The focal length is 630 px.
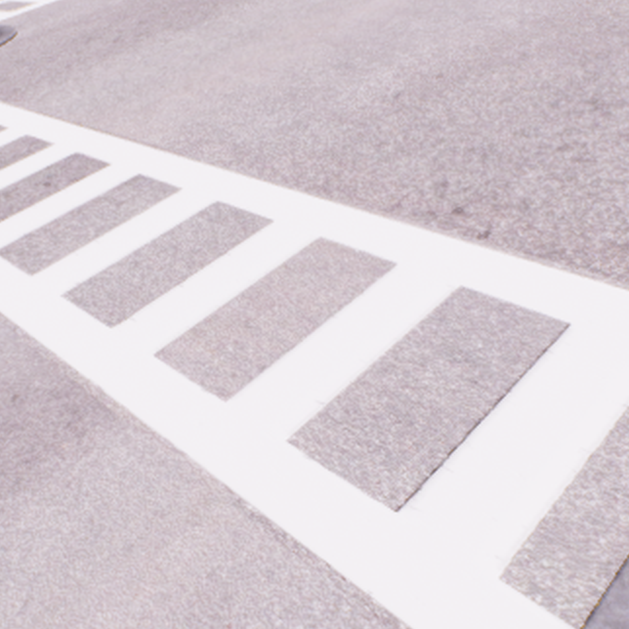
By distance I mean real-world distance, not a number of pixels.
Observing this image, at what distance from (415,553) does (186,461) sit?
1466mm

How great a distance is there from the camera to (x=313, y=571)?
305 cm

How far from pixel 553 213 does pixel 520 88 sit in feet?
9.04

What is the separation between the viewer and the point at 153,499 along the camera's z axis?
351cm

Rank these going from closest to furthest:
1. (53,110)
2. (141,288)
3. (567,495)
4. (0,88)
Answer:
(567,495), (141,288), (53,110), (0,88)

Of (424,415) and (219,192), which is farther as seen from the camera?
(219,192)

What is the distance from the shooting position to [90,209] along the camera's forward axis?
6656 mm

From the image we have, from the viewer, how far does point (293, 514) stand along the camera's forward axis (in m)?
3.33

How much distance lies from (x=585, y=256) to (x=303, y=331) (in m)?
2.15

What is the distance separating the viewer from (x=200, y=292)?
515cm

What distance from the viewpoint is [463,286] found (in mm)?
4760

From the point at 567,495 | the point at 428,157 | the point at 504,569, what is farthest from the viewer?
the point at 428,157

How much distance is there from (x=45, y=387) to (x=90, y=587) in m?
1.79

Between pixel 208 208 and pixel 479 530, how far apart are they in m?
4.28

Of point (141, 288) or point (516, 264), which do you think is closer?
point (516, 264)

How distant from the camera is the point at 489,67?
8189 millimetres

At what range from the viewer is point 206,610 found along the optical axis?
9.63ft

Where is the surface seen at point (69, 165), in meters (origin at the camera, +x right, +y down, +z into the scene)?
(-3.08, -1.82, 7.74)

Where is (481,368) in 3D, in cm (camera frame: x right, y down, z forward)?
(104, 36, 406)

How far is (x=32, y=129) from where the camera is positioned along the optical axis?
29.5ft

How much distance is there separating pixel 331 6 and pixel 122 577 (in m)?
11.0

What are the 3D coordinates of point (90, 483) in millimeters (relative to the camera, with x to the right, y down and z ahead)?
(-1384, 1047, 3660)
